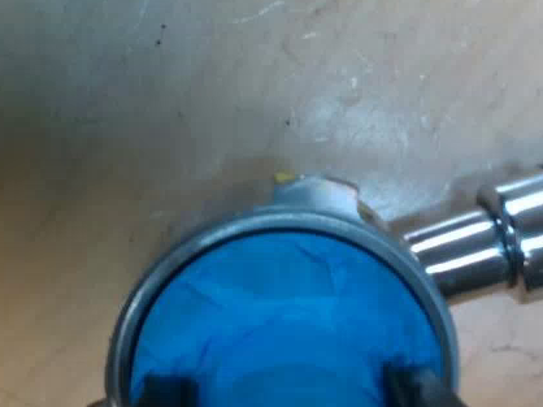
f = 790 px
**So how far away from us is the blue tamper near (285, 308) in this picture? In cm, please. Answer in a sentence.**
It's about 11.1 cm away.

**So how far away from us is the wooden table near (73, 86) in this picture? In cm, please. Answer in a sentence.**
It's about 16.5 cm away.

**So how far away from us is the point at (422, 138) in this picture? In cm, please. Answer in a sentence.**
It's about 17.0 cm away.

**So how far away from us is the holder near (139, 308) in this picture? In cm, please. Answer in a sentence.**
It's about 12.4 cm away.

